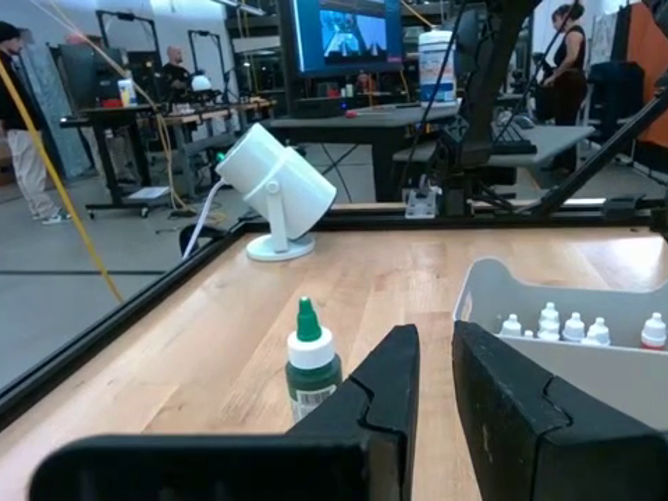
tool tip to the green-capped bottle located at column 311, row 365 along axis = 131 millimetres
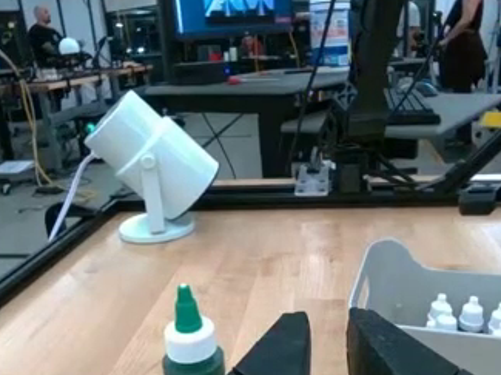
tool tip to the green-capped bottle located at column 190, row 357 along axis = 131 millimetres
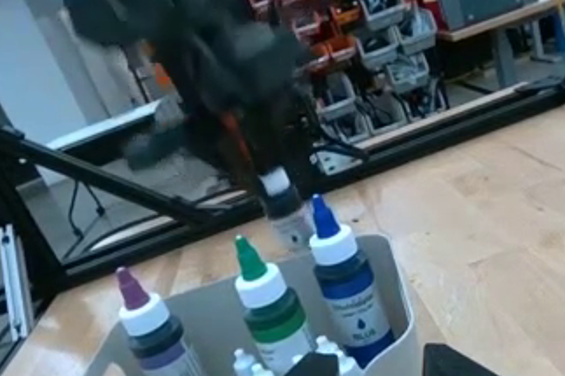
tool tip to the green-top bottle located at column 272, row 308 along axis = 204 millimetres
